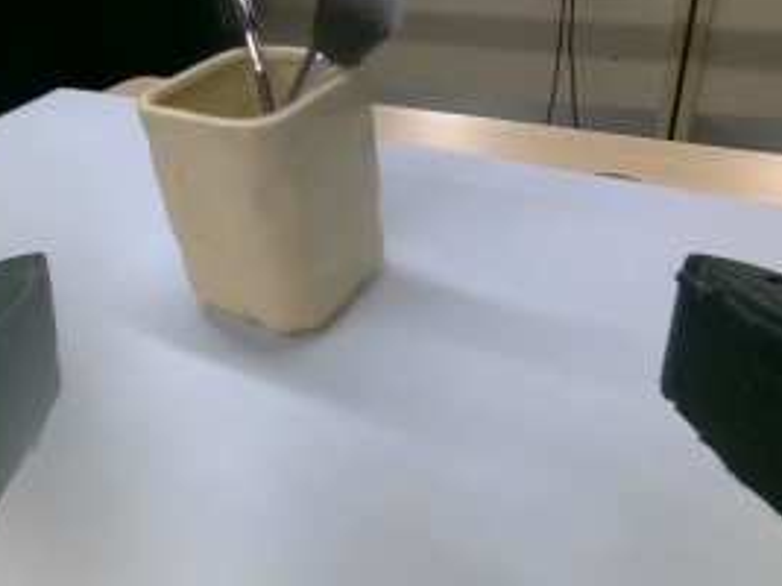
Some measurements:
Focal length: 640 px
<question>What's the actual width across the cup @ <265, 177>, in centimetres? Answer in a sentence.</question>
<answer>From the image, the width of the cup @ <265, 177> is estimated at 9.6 centimetres.</answer>
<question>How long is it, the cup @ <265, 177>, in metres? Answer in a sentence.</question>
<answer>The estimated length of the cup @ <265, 177> is 0.138 metres.</answer>
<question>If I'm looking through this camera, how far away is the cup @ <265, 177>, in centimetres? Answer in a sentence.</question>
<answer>In this image, the depth of the cup @ <265, 177> is roughly 24.3 centimetres.</answer>
